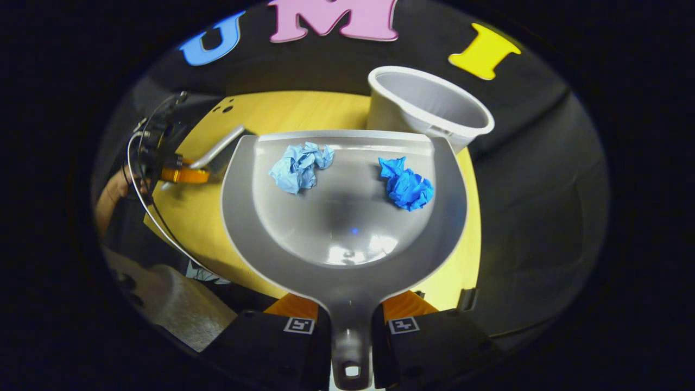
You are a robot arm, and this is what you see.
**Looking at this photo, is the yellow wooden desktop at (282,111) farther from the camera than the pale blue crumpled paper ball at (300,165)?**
yes

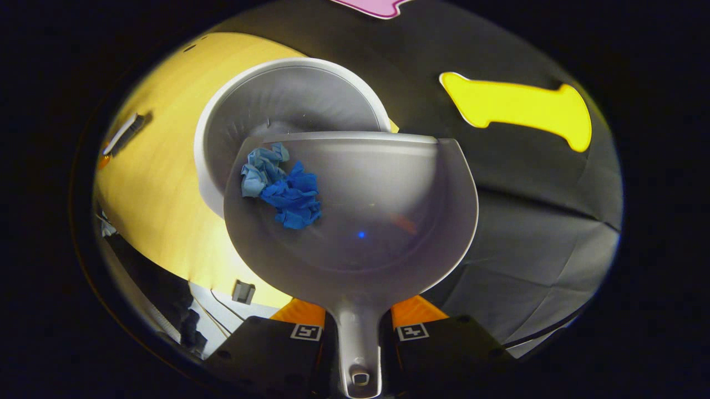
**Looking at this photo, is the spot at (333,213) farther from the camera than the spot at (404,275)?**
yes

